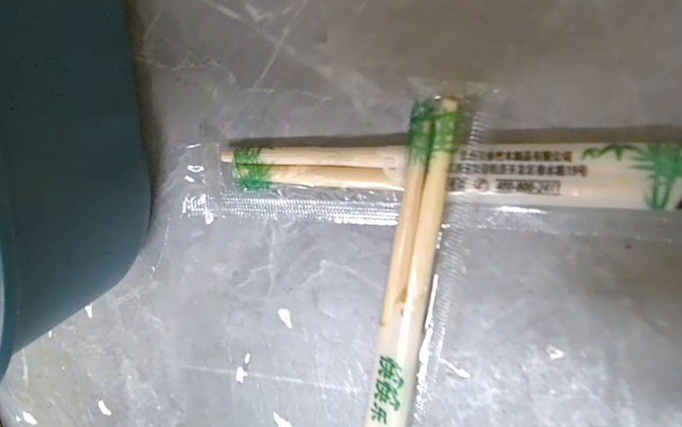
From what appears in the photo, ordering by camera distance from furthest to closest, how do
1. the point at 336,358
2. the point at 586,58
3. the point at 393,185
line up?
1. the point at 336,358
2. the point at 393,185
3. the point at 586,58

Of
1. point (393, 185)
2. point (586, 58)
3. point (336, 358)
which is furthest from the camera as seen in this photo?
point (336, 358)

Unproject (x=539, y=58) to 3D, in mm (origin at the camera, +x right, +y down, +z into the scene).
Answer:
(41, -31, 125)

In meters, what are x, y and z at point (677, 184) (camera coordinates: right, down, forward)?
(0.063, -0.006, 0.121)

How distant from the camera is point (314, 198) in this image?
153 mm

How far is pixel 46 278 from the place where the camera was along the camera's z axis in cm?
12.9

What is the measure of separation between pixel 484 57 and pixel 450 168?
25 mm

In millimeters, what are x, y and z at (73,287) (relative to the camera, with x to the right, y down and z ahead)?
(-74, 19, 143)

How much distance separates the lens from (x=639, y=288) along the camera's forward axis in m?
0.132

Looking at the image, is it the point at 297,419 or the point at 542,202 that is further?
the point at 297,419

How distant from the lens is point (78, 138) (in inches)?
5.31

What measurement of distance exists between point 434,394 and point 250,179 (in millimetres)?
72

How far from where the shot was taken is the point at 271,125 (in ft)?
0.495

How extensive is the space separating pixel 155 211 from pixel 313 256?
5.7 centimetres

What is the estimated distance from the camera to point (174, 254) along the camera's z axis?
17.6cm

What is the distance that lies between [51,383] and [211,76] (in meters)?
0.149

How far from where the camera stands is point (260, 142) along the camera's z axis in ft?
0.504

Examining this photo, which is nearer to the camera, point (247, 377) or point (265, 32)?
point (265, 32)

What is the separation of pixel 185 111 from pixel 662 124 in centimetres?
11.6

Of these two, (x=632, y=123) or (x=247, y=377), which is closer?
(x=632, y=123)

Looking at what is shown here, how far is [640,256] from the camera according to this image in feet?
0.426

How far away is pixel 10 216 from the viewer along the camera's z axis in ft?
0.370

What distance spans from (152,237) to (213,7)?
0.243 feet
